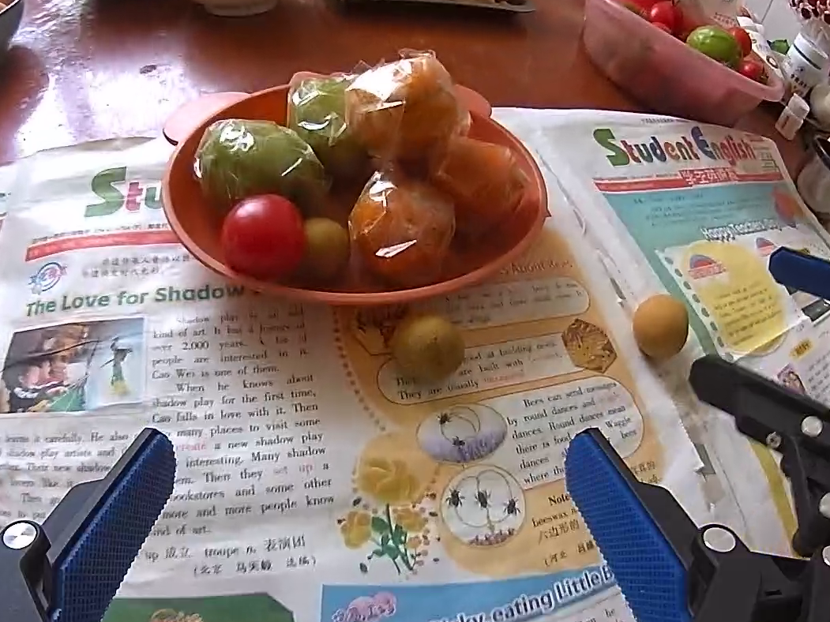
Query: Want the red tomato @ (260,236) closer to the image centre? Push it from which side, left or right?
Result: left
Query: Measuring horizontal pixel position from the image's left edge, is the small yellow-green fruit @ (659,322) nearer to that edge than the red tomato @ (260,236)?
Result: no
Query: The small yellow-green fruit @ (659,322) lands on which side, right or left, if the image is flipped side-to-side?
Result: left
